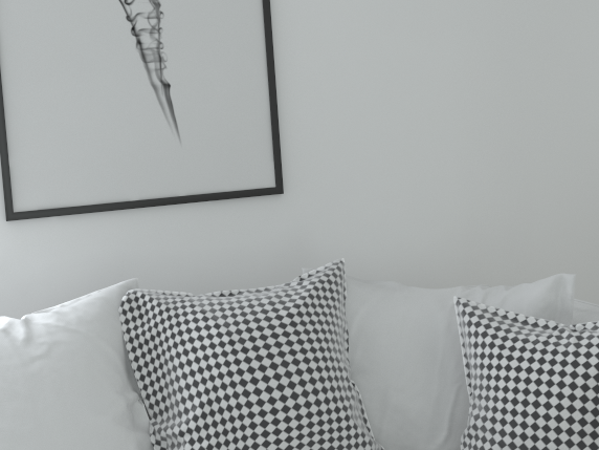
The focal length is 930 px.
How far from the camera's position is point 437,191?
2646mm

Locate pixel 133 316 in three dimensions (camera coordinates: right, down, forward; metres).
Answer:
(-0.36, 0.20, 1.99)

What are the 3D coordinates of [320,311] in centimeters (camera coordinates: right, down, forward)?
(5, 19, 205)

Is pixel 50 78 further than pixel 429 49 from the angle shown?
No

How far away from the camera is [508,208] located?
8.96ft

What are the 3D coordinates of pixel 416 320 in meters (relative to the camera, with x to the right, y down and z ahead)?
(0.26, 0.21, 2.12)

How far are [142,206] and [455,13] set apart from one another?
103cm

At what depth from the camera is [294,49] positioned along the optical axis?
2464mm

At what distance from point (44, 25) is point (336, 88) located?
79 centimetres

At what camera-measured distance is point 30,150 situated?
7.35 ft

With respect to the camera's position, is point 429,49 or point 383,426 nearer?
point 383,426

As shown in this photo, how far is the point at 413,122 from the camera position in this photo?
2602 millimetres

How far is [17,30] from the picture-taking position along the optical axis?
2.20 metres

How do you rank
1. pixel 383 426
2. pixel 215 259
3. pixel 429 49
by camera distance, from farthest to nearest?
pixel 429 49 > pixel 215 259 > pixel 383 426

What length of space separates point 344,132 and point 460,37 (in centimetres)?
44

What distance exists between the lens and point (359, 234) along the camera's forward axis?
257cm

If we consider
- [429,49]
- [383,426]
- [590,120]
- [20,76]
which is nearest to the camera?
[383,426]

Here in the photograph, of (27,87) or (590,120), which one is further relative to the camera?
(590,120)

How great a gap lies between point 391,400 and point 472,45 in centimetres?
110

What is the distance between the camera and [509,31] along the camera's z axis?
2684 mm

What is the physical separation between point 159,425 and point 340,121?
101 cm

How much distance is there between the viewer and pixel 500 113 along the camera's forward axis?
2.69m

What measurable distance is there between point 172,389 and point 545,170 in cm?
138
